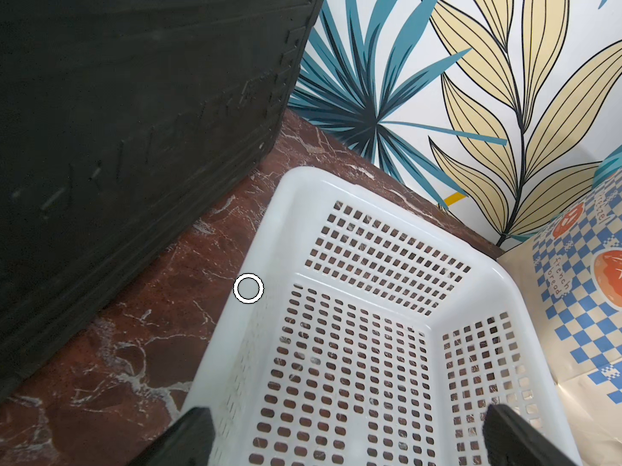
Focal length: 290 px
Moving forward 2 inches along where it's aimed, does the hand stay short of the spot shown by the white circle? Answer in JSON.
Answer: {"result": true}
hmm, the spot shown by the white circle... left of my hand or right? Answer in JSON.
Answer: {"result": "left"}
